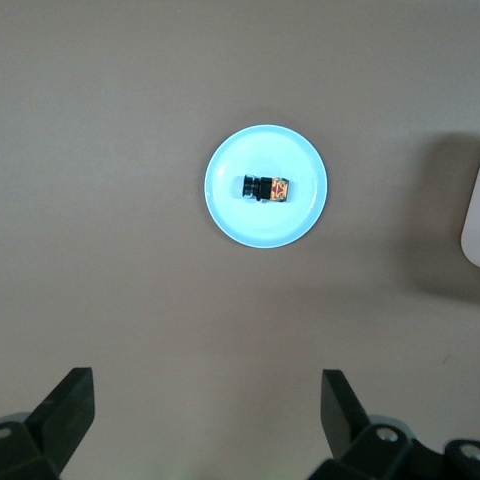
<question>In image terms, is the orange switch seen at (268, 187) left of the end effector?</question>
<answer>No</answer>
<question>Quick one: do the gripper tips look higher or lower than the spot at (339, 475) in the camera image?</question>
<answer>Higher</answer>
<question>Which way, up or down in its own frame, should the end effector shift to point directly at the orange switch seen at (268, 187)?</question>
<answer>Up</answer>
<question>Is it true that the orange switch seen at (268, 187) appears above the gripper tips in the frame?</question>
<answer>Yes</answer>
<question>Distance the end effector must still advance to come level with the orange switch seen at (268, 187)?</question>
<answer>42.0 centimetres</answer>
